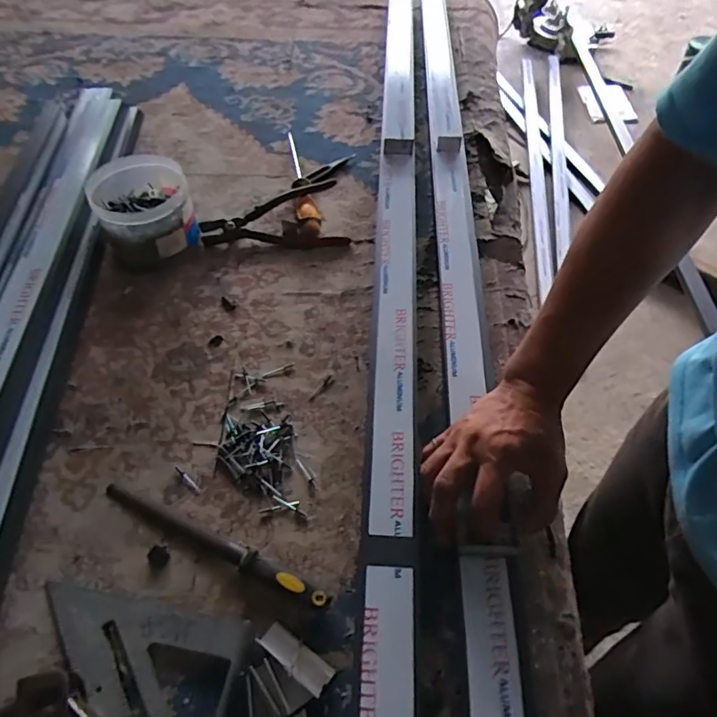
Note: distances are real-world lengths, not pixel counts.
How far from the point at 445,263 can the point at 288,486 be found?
32.5 cm

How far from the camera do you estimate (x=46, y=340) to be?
22.52 inches

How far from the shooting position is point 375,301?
63.2 centimetres

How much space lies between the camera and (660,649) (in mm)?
452

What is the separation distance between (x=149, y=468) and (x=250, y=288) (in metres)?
0.249

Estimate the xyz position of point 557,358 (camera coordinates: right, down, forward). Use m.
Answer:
(0.173, 0.000, 0.451)

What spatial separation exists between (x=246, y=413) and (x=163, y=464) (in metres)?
0.092

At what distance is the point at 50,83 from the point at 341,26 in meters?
0.590

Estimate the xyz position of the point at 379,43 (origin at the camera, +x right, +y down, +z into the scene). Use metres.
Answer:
(0.042, -0.641, 1.060)

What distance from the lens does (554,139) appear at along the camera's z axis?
84.99 inches

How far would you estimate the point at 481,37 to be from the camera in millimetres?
1066

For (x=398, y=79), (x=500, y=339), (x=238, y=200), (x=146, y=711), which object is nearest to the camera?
(x=146, y=711)

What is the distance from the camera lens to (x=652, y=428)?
484 mm

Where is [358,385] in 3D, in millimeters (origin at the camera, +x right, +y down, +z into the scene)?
(0, 29, 560)

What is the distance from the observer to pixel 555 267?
175.3cm

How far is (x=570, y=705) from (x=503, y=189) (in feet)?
2.000

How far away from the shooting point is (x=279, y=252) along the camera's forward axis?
679mm

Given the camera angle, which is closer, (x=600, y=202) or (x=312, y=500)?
(x=600, y=202)

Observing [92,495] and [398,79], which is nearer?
[92,495]

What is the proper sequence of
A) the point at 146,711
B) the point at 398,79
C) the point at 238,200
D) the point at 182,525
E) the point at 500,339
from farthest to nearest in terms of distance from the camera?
the point at 398,79 > the point at 238,200 > the point at 500,339 > the point at 182,525 > the point at 146,711

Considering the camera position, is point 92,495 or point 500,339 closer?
point 92,495

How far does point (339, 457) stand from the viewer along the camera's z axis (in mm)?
511

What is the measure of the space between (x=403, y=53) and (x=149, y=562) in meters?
0.984
